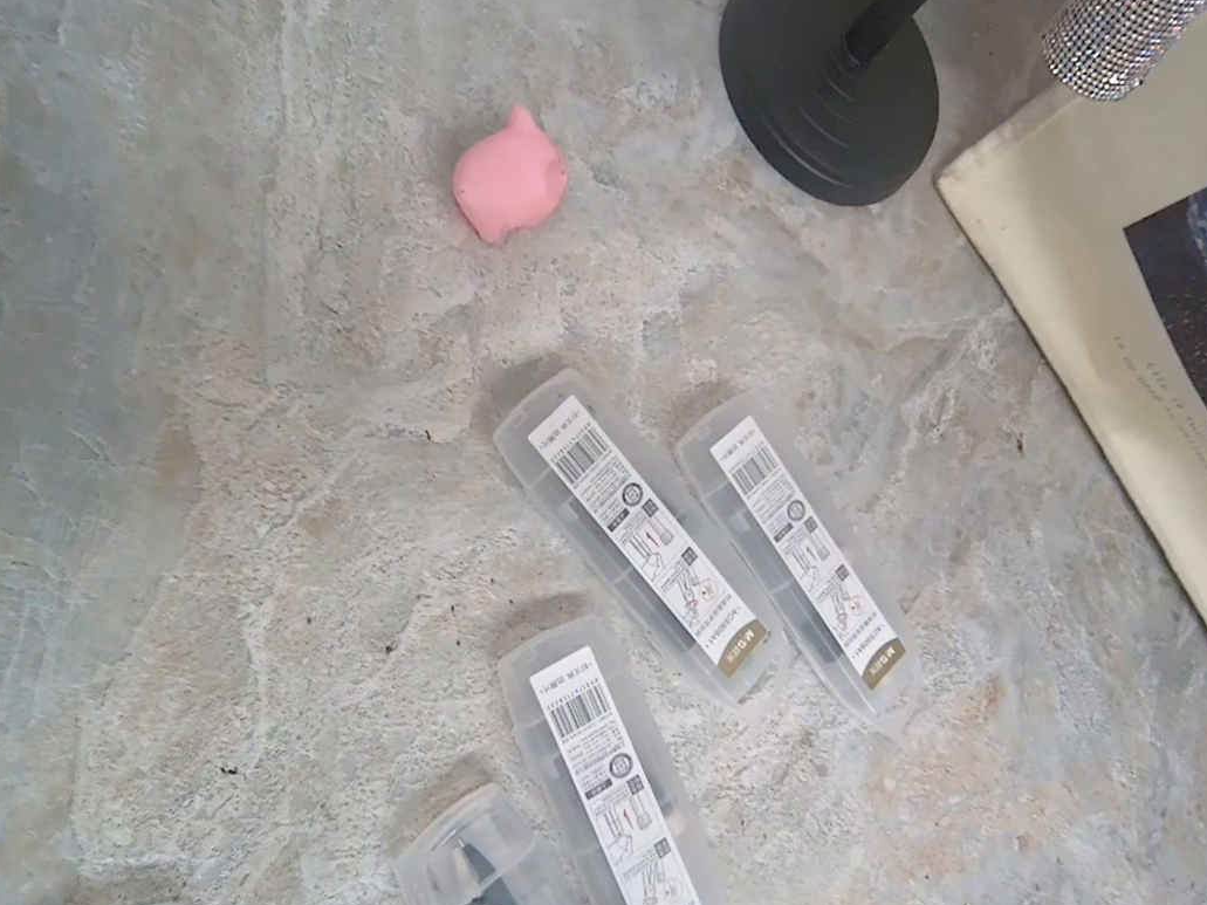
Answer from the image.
<question>Sorting the image centre and the black stand seen at (823, 53) by x descending, which comes first, the object or the centre?</question>
<answer>the object</answer>
<question>Which side edge of the image, right or left, would the black stand seen at (823, 53) reach first if pushed sideways along the shortest route out?</question>
<answer>right</answer>
